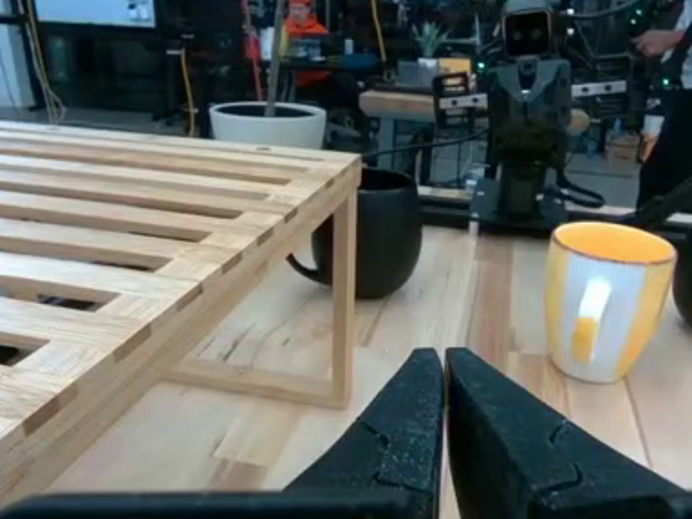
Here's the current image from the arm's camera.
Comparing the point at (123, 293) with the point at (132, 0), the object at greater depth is the point at (132, 0).
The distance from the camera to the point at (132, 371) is 14.5 centimetres.
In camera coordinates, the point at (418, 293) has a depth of 58.5 centimetres.
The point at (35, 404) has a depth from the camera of 11.8 centimetres.
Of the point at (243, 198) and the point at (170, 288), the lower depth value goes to the point at (170, 288).
